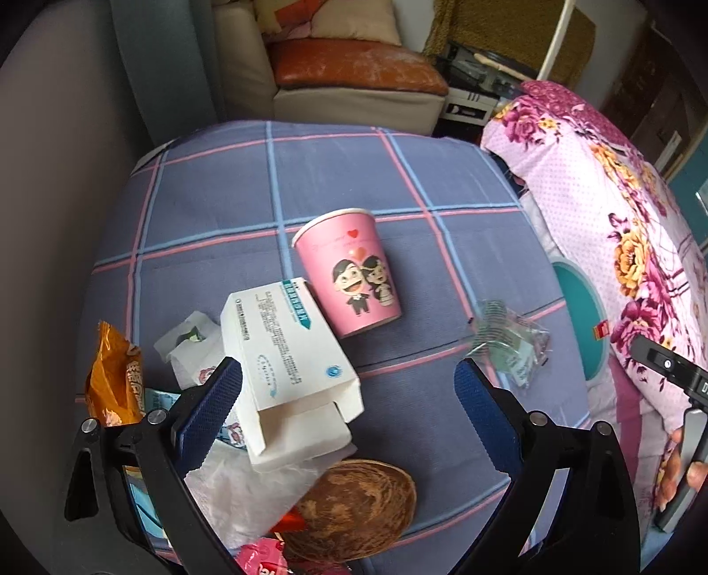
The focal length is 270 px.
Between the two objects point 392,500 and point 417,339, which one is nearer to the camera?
point 392,500

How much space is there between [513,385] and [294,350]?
216 mm

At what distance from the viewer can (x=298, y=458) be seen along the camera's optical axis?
12.6 centimetres

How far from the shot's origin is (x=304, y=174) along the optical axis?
0.306m

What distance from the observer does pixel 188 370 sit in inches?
6.49

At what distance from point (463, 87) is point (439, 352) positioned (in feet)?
4.717

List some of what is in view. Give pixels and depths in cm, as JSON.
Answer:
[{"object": "open white carton", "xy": [288, 354], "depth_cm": 16.1}, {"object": "pink paper cup", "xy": [349, 270], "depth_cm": 19.0}]

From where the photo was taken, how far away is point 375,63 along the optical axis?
0.715 m

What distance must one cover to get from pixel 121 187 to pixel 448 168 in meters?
0.483

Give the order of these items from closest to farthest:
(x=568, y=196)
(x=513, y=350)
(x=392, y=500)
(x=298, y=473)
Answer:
1. (x=298, y=473)
2. (x=392, y=500)
3. (x=513, y=350)
4. (x=568, y=196)

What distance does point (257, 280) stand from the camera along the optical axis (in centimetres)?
24.1

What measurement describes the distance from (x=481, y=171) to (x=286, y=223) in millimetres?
309

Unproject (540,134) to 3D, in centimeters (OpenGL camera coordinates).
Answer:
(45.4, 35.8, -43.8)

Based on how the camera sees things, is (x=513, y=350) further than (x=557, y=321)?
No

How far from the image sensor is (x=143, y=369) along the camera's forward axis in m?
0.191

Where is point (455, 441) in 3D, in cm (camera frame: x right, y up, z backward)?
(9.6, -13.4, -19.7)

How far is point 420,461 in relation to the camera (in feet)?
0.617

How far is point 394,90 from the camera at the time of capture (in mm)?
747
